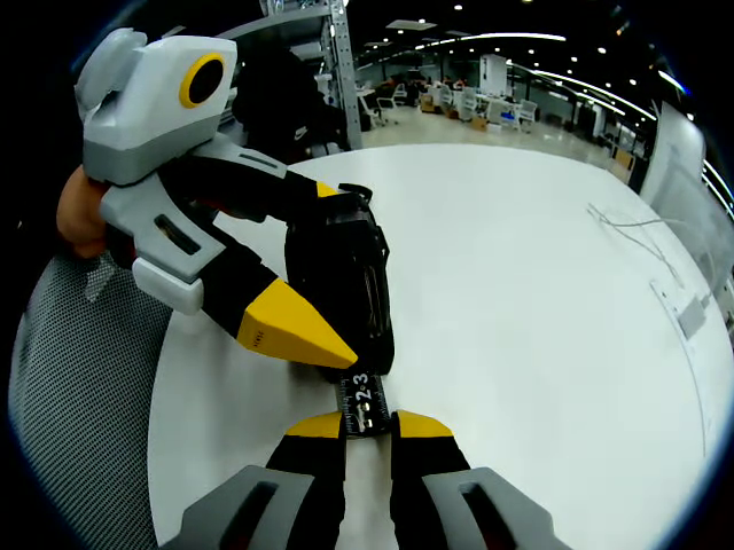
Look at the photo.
* **relative depth the spot at (435, 370) wrt the round black tape measure @ (343, 288):** 0.04 m.
* **depth at the spot at (502, 361):** 0.14 m.
* **range to the spot at (481, 429):** 0.11 m.
* **point-to-point distance the spot at (263, 301)–the round black tape measure @ (343, 288):** 0.03 m.
* **the spot at (379, 439) distance from viewpoint:** 0.12 m.
* **further back: the spot at (263, 301) or the spot at (530, 413):** The spot at (530, 413).
* **the spot at (481, 429) ↔ the spot at (502, 361) distance:** 0.05 m.
* **the spot at (184, 238) depth value:** 0.07 m.
